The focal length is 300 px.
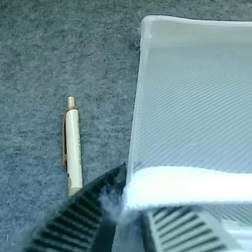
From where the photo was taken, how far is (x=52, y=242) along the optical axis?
0.286ft

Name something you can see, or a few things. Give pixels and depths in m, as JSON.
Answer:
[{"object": "pouch", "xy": [224, 101], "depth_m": 0.233}]

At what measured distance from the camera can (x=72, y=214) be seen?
0.324 feet

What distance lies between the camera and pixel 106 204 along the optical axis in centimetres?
10.6

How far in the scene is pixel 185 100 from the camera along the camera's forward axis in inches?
9.27

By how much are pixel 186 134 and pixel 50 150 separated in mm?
107

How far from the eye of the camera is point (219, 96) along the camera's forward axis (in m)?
0.235

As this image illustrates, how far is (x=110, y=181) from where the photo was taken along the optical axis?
117 mm

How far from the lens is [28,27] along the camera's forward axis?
0.943 feet

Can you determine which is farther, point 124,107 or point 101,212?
point 124,107

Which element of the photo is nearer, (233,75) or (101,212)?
(101,212)

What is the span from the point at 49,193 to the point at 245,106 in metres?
0.163

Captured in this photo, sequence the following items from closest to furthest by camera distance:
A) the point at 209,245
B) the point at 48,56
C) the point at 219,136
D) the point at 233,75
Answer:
the point at 209,245, the point at 219,136, the point at 233,75, the point at 48,56

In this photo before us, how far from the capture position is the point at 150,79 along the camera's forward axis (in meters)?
0.249

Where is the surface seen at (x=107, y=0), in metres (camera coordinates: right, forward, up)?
(-0.018, 0.292, 0.120)

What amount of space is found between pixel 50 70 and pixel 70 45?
3.0cm

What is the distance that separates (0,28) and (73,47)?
0.246 ft

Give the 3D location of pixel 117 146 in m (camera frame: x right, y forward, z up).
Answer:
(-0.007, 0.238, -0.016)
